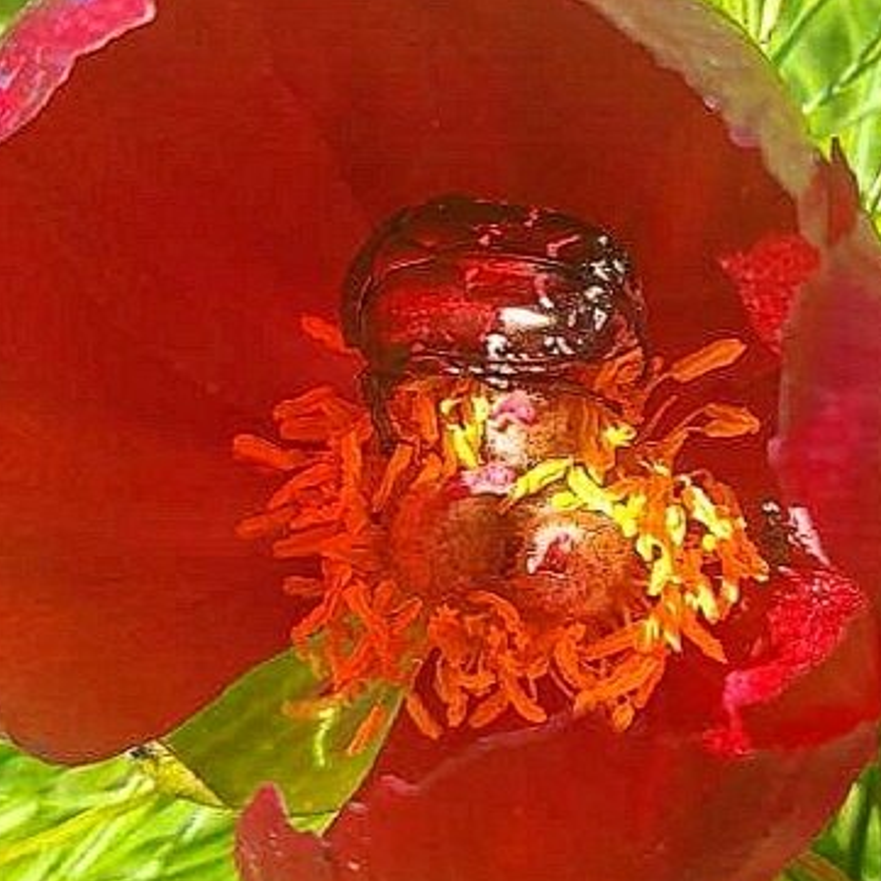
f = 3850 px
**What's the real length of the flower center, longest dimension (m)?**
0.032 m

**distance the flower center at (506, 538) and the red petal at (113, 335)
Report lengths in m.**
0.029 m

